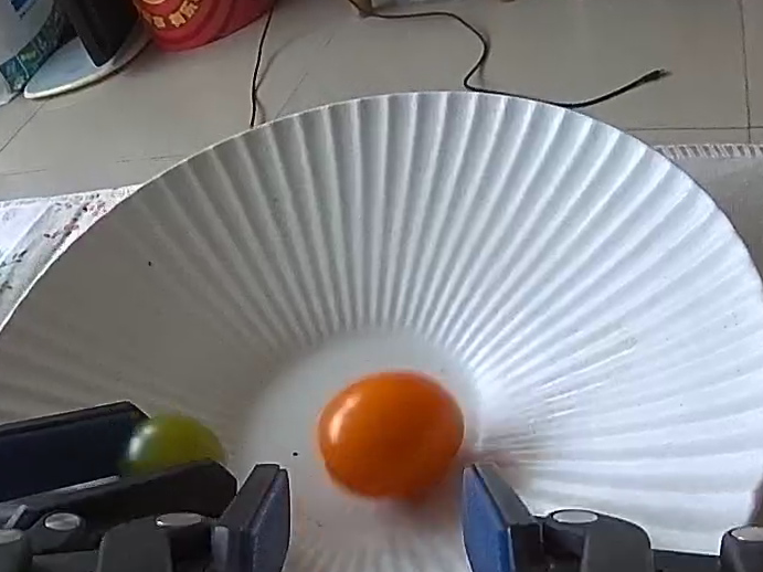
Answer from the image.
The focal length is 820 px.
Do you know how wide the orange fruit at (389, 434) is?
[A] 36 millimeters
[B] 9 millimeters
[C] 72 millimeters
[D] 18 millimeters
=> [A] 36 millimeters
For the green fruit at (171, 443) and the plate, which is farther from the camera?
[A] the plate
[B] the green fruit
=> [A] the plate
